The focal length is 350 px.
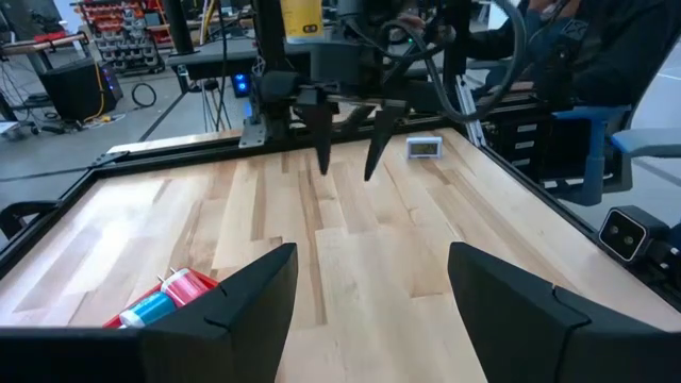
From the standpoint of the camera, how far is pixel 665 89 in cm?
275.7

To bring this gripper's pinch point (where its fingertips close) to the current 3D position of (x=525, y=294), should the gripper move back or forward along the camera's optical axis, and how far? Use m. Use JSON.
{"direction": "back", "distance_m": 0.039}

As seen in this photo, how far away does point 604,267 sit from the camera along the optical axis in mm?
363

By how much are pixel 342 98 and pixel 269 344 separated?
0.984 ft

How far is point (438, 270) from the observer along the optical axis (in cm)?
38.1

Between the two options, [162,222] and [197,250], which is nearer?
[197,250]

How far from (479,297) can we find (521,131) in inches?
30.23

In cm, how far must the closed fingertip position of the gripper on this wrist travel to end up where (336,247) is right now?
32.5

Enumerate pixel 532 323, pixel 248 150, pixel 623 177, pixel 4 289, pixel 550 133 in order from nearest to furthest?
pixel 532 323, pixel 4 289, pixel 248 150, pixel 550 133, pixel 623 177

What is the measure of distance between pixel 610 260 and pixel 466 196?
186 millimetres

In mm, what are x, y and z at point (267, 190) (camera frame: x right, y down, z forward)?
(-126, -7, 571)

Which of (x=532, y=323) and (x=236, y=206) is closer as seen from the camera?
(x=532, y=323)

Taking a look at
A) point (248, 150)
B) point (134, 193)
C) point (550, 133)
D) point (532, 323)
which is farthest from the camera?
point (550, 133)

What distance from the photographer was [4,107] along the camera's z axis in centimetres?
375.1

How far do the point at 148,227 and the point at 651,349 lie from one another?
569 millimetres

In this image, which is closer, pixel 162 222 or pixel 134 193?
pixel 162 222

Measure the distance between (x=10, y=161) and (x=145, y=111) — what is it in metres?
1.353

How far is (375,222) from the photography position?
1.534 feet

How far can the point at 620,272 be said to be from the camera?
35.5 centimetres

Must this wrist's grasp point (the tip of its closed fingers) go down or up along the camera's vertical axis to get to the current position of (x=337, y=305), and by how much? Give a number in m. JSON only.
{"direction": "down", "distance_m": 0.094}

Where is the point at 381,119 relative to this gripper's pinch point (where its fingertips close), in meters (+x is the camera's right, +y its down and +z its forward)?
(0.027, -0.092, 0.226)

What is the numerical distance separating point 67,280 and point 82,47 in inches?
210.14

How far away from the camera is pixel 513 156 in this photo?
0.773 meters

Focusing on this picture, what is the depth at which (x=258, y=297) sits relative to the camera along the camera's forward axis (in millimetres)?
70

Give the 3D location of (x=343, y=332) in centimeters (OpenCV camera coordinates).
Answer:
(-0.1, 13.0, 32.4)

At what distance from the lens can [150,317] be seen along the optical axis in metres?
0.279

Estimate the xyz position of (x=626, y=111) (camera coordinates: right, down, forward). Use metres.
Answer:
(0.824, -0.245, 0.994)
